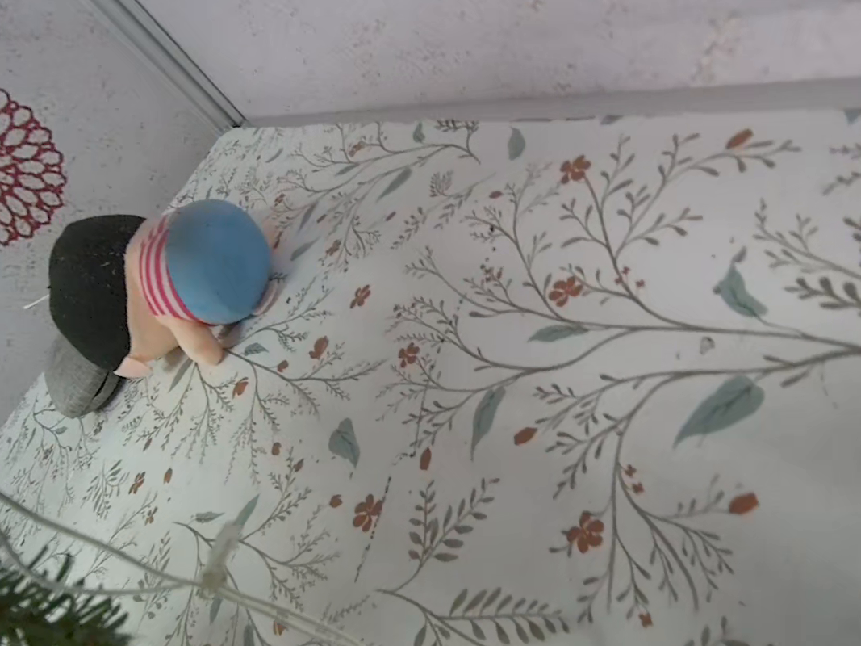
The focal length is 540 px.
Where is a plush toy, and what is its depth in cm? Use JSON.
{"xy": [156, 278], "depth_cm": 38.3}
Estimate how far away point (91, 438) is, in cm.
48.5
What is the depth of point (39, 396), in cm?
62.7
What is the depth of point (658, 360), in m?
0.208
